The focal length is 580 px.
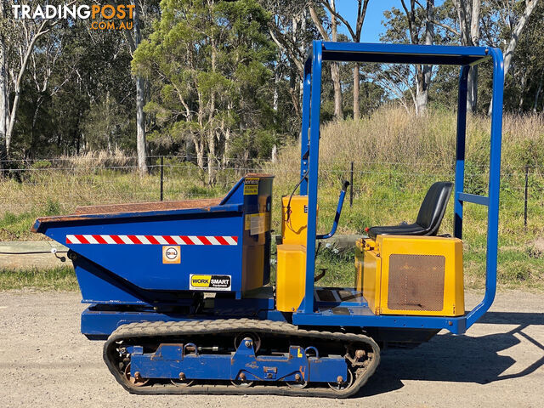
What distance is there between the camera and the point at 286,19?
34094 millimetres

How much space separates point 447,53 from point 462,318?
2023 mm

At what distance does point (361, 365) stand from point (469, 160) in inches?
405

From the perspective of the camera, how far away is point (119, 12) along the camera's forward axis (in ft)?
91.7

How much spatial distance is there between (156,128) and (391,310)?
37978 mm

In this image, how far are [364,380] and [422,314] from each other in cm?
68

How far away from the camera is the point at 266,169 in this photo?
45.8 feet

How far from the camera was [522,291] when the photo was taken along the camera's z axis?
8.42 m

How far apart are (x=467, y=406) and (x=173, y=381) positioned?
2314 mm

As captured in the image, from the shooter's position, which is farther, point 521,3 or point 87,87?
point 87,87

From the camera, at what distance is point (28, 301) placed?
7.42 m

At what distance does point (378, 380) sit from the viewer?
197 inches

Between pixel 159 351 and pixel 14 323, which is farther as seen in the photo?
pixel 14 323

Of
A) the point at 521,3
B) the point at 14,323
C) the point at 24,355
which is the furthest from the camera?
the point at 521,3

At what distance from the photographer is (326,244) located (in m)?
9.37

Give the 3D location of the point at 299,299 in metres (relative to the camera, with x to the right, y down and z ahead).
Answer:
(0.22, 0.75, 4.51)

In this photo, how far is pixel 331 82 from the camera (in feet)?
147

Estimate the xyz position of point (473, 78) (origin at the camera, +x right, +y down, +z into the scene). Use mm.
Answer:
(7734, -4803, 22031)

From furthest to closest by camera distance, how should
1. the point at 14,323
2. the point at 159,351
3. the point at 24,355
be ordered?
1. the point at 14,323
2. the point at 24,355
3. the point at 159,351

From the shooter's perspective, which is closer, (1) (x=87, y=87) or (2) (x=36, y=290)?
(2) (x=36, y=290)

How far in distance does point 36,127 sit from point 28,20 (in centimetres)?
1069

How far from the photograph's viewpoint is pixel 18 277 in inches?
338

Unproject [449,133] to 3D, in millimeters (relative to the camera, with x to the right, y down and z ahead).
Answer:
(4457, -1785, 14461)
